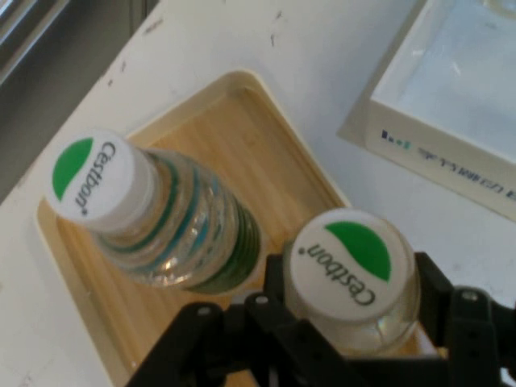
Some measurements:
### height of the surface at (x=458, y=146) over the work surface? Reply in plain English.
It's 0.068 m up.

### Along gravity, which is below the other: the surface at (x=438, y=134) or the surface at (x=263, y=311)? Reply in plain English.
The surface at (x=438, y=134) is lower.

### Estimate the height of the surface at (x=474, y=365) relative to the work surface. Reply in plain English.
Its height is 0.213 m.

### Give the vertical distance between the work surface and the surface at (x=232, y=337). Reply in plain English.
It's 0.190 m up.

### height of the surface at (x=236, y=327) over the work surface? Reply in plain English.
Its height is 0.189 m.

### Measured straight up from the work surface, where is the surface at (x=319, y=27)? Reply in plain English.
It's 0.000 m up.

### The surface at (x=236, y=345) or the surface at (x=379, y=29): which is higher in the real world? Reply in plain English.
It's the surface at (x=236, y=345).

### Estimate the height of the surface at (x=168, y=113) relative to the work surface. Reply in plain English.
Its height is 0.016 m.

